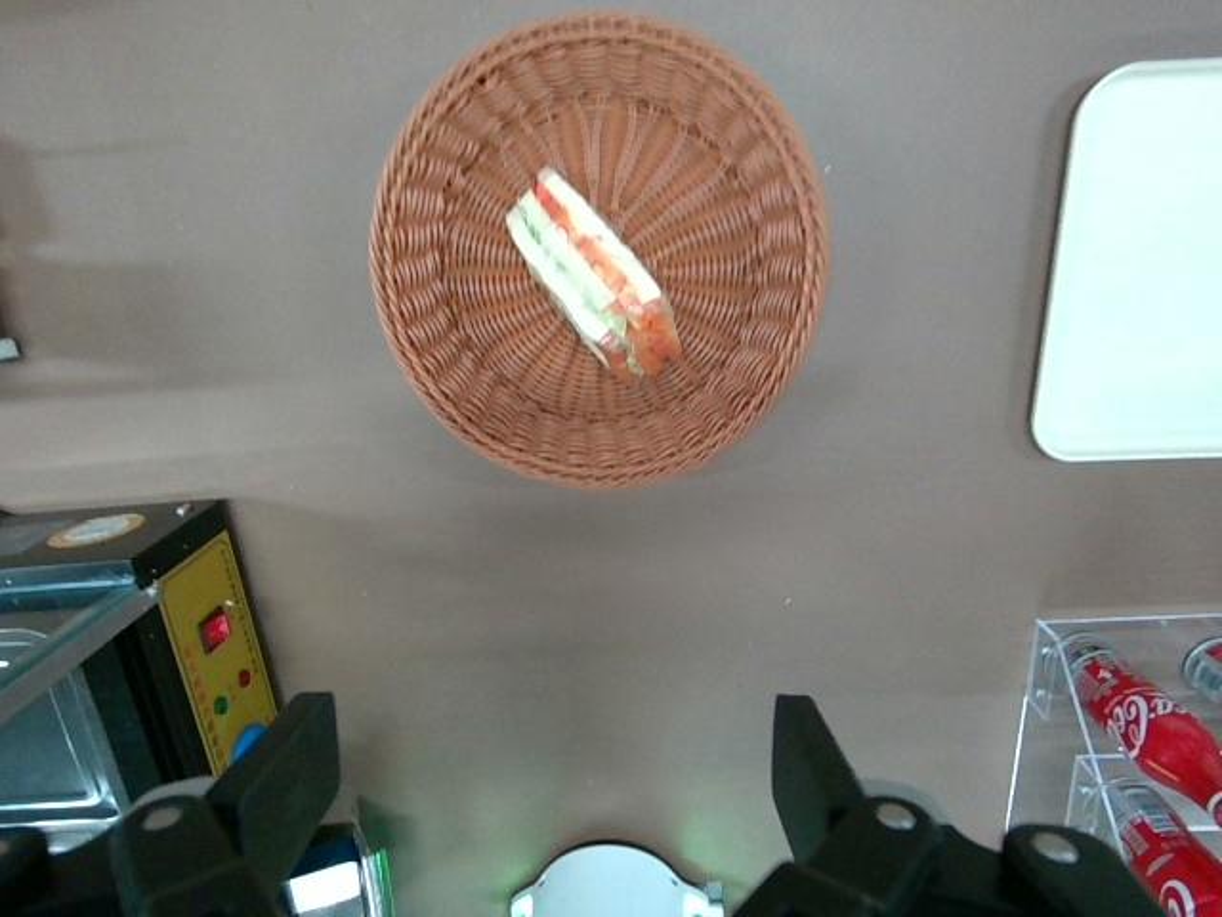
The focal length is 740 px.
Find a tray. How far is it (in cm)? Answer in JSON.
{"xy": [1144, 268], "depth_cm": 51.2}
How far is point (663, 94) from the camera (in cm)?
47.2
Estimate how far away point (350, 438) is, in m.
0.574
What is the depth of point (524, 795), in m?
0.677
